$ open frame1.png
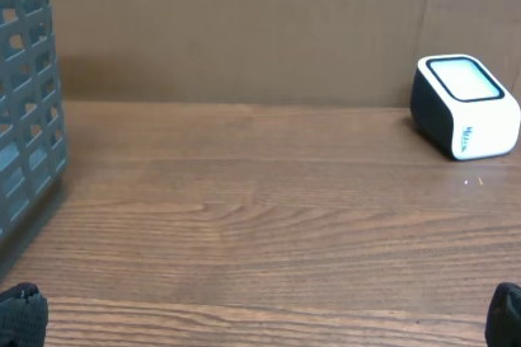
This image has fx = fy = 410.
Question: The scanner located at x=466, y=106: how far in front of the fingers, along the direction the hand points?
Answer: 36.8 cm

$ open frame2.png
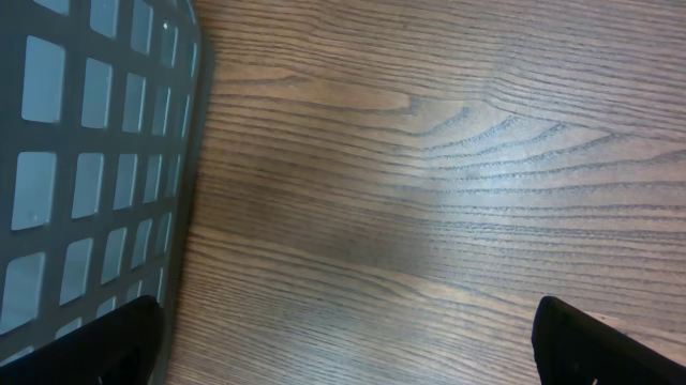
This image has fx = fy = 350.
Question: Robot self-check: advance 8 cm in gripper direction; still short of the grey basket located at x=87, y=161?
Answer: nope

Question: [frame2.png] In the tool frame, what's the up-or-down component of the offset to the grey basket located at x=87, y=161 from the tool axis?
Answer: up: 2.3 cm

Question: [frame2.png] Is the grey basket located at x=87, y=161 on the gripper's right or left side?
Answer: left

